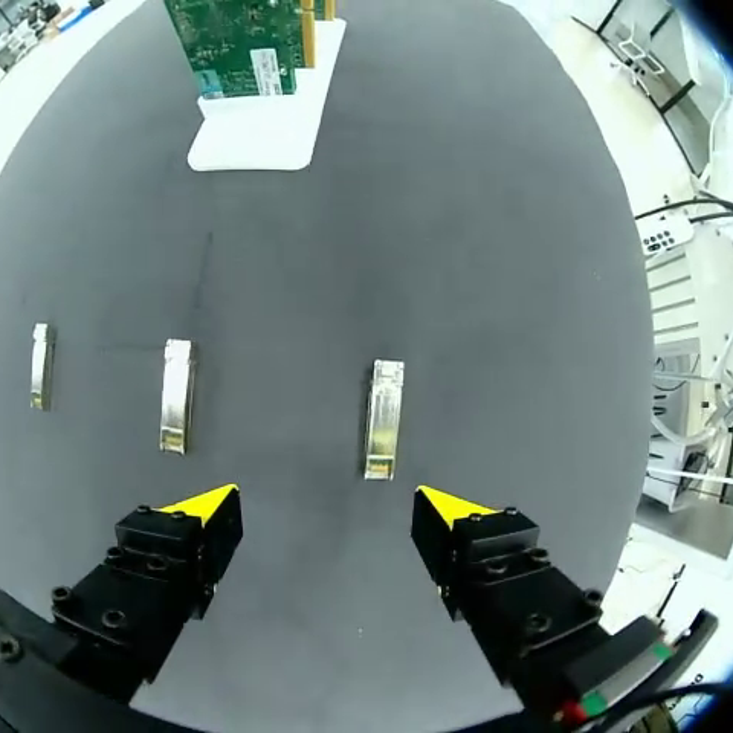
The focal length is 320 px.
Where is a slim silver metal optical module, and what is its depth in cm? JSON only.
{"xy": [388, 373], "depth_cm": 15.3}
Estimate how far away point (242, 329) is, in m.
0.16
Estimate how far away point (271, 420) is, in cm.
15.5
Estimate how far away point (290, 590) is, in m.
0.15
